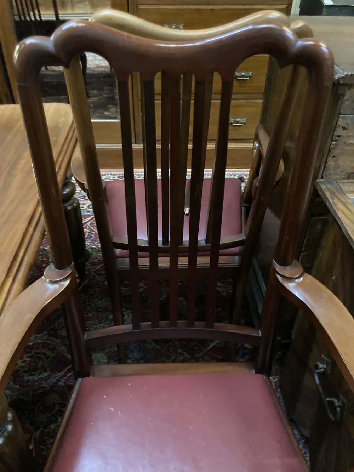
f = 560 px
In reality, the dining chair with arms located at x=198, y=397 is 59.9 centimetres wide.
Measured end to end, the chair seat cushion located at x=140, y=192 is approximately 38.5 centimetres.
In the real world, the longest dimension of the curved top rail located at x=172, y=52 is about 52.2 centimetres.
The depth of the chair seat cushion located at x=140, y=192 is 168.2 centimetres.
